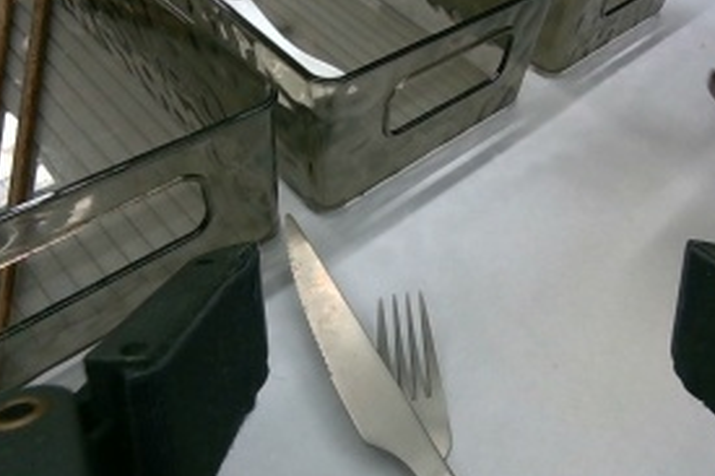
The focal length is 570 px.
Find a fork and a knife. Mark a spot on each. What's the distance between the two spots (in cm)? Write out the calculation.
Fork: at (419, 375), depth ≈ 22.1 cm
Knife: at (386, 422), depth ≈ 19.5 cm
Offset across the image ≈ 1.5 cm
Depth offset = 22.1 − 19.5 = 2.6 cm
Distance = √(offset across the image² + depth offset²) = √(1.5² + 2.6²) = 3.0 cm
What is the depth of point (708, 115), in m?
0.357
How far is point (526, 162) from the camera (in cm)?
30.5
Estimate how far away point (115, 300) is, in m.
0.199
